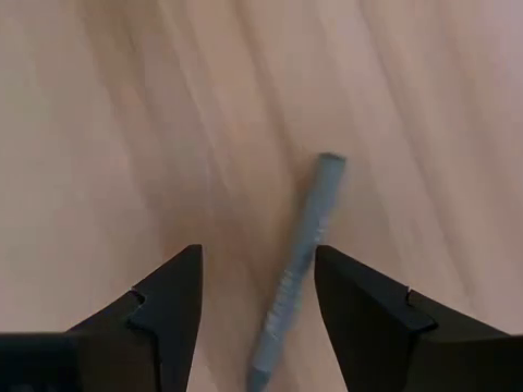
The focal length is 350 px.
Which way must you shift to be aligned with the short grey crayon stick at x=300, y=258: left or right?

right

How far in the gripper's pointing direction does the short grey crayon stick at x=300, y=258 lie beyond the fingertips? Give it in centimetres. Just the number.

0.7

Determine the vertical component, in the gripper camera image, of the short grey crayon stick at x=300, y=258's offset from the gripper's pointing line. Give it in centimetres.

down: 0.4

